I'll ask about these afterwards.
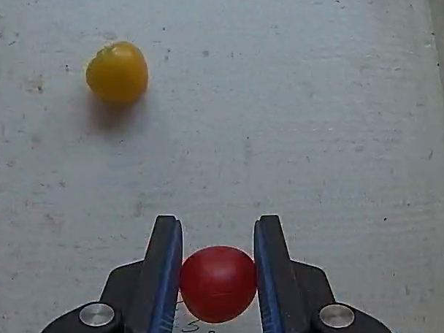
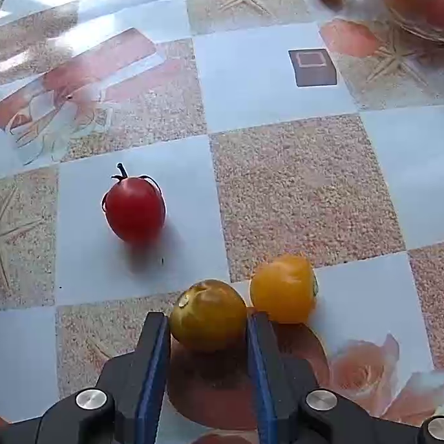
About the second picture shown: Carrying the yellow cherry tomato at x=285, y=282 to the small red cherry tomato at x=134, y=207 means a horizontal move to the left in the frame.
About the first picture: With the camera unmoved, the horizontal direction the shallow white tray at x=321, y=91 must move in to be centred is left.
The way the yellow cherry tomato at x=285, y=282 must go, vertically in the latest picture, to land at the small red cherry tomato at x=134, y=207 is up.
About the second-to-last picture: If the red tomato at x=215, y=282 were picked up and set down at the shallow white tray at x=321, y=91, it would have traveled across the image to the right.
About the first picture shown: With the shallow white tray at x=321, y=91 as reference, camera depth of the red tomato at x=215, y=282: closer.
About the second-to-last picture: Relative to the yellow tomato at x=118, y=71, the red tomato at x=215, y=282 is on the right in the image.
